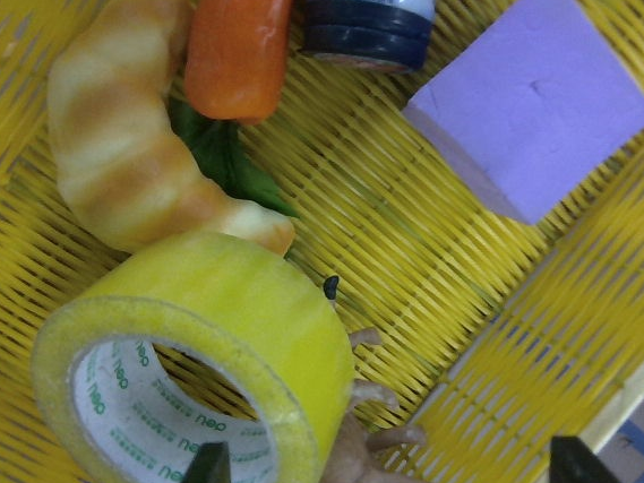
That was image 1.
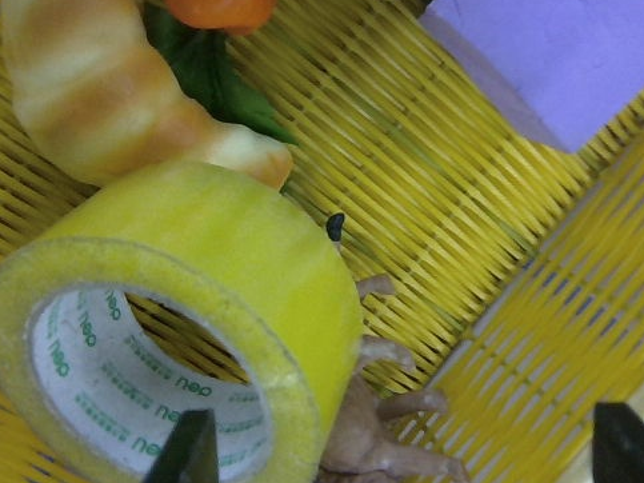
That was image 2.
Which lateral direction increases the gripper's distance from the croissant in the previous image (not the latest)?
right
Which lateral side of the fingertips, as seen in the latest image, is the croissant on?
left
